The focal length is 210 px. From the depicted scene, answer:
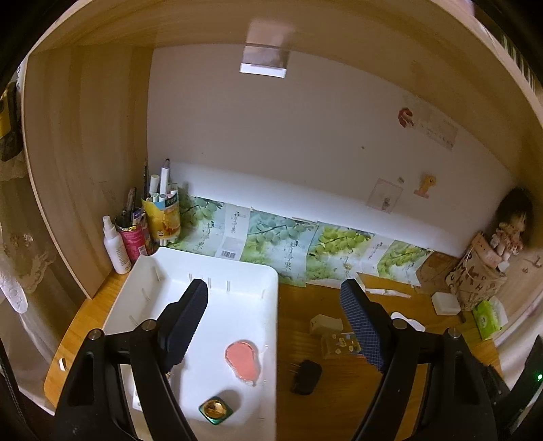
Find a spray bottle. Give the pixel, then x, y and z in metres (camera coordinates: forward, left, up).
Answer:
(114, 245), at (0.310, 0.295, -0.034)

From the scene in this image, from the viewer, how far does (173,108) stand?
0.34 metres

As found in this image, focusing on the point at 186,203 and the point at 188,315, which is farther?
the point at 186,203

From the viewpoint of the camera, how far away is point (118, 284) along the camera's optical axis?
0.33 meters

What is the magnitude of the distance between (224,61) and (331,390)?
23.56 inches

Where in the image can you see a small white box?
(324,324)

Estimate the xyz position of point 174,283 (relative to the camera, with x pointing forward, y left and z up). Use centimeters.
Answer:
(36.7, 19.2, -11.0)

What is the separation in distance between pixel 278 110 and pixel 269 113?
0.68 inches

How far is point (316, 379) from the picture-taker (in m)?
0.25

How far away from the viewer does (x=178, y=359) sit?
0.223 ft

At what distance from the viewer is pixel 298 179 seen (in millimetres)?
410

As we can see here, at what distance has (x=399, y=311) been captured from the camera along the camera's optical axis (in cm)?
40.5

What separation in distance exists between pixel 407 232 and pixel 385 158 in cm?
20.7

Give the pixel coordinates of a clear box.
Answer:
(339, 344)

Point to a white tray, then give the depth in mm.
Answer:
[271,338], 248 mm

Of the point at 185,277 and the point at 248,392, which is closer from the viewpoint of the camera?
the point at 248,392

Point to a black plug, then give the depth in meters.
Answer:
(305, 377), 0.254 meters

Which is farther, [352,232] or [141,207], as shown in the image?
[352,232]

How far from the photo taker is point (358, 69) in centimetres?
26.7

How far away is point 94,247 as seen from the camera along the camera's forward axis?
0.939 ft

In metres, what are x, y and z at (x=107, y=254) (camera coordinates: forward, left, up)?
(0.325, 0.336, -0.055)

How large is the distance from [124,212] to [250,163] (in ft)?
0.86
